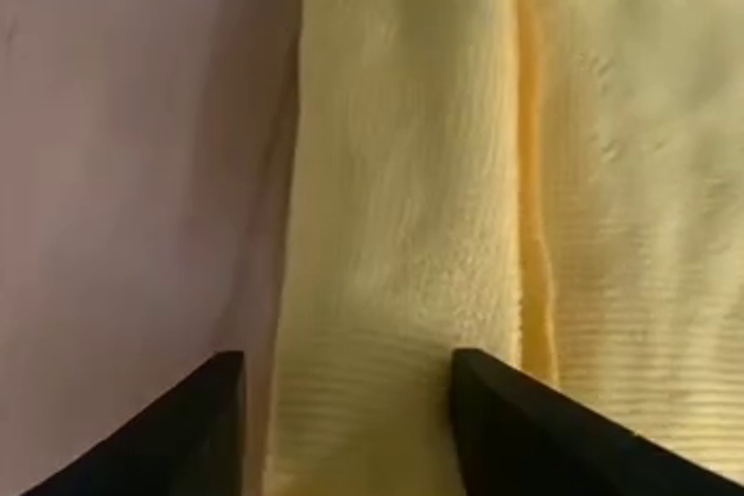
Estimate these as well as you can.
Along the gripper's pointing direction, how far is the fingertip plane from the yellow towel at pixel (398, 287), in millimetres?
Around 6 mm forward.

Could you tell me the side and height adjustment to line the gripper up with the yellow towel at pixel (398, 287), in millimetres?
Translate 8 mm to the right and 13 mm up.

